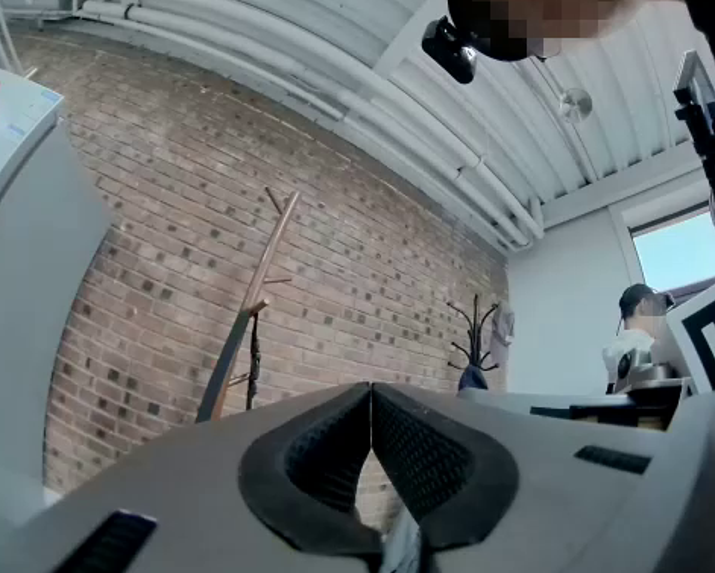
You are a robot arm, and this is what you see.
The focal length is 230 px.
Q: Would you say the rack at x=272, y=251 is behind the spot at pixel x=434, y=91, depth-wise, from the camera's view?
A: no
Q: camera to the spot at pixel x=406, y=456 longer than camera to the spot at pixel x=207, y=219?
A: no
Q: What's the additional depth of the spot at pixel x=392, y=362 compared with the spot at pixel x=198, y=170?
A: around 30.0 cm
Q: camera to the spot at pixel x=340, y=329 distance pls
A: around 102.8 cm
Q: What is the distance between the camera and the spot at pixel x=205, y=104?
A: around 87.7 cm
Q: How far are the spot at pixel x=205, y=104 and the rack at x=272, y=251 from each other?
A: around 105.8 cm
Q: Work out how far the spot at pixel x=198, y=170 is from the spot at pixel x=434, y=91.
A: around 146.5 cm
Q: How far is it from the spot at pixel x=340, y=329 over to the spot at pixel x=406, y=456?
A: around 96.0 cm
